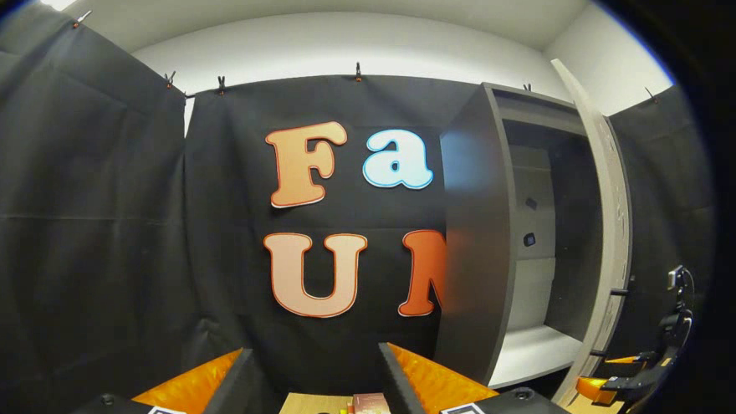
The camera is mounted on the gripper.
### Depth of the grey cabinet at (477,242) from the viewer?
In this image, the depth of the grey cabinet at (477,242) is roughly 54.0 centimetres.

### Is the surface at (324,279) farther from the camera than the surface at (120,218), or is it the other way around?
Of the surface at (324,279) and the surface at (120,218), the one sitting further away is the surface at (324,279).

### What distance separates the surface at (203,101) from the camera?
The depth of the surface at (203,101) is 89.0 centimetres.

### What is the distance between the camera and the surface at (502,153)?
The range from the camera to the surface at (502,153) is 42.7 centimetres.

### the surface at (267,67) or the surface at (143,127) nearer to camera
For the surface at (267,67) versus the surface at (143,127), closer to the camera is the surface at (143,127).

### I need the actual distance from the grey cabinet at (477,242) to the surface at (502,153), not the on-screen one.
The straight-line distance between the grey cabinet at (477,242) and the surface at (502,153) is 22.2 centimetres.

